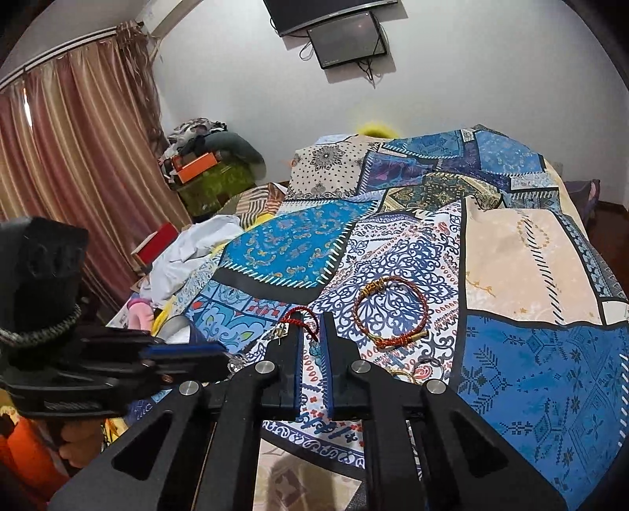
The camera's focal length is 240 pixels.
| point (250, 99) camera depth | 56.3 in |
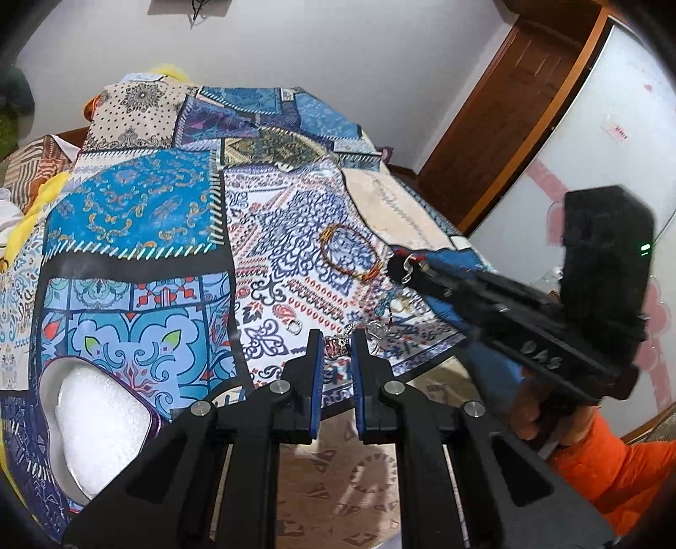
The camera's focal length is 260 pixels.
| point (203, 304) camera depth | 7.6 in |
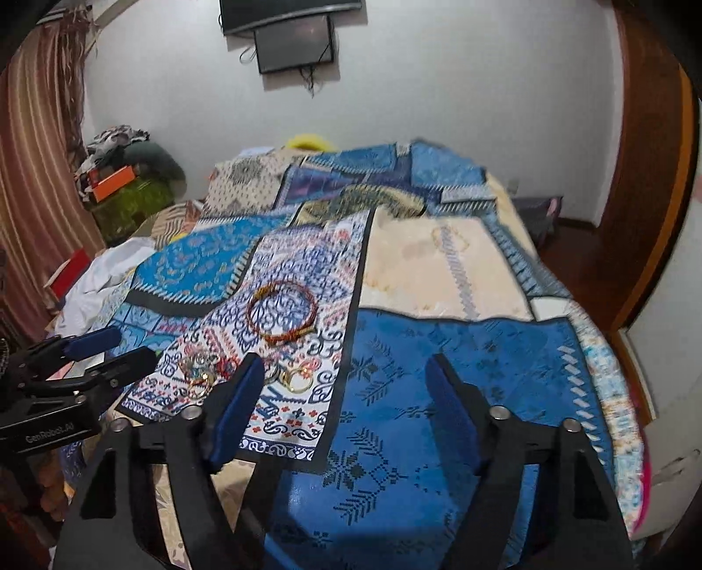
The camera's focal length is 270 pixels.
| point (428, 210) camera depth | 18.4 in |
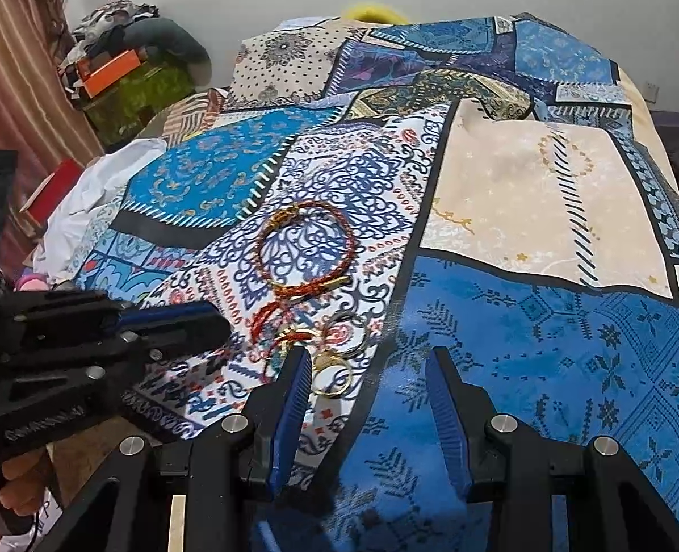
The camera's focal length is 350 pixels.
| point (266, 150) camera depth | 14.0 in |
